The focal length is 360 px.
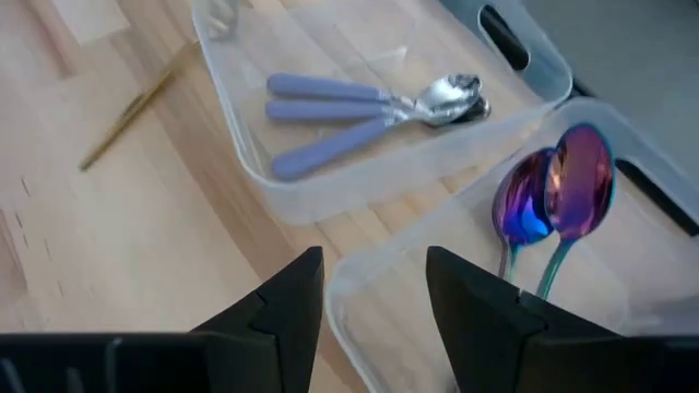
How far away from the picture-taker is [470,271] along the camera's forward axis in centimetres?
8.7

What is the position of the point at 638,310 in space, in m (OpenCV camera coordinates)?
(0.193, 0.074, 0.232)

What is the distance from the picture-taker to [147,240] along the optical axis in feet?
0.717

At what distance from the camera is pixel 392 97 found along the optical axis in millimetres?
268

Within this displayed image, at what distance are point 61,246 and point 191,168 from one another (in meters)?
0.088

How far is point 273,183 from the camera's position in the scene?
0.241 metres

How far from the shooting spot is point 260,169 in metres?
0.245

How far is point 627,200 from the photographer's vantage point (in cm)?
26.7

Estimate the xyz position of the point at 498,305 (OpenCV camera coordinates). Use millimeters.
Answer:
(30, 21, 69)

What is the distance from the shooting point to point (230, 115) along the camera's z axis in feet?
0.842

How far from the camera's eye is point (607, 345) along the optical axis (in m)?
0.044

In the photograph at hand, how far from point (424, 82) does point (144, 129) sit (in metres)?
0.217

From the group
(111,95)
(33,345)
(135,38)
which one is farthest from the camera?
(135,38)

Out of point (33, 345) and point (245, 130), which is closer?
point (33, 345)

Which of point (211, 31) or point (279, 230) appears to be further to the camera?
point (211, 31)

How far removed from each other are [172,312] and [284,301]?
0.168 m

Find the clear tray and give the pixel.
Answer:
(327, 187)

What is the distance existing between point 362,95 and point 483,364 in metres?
0.220
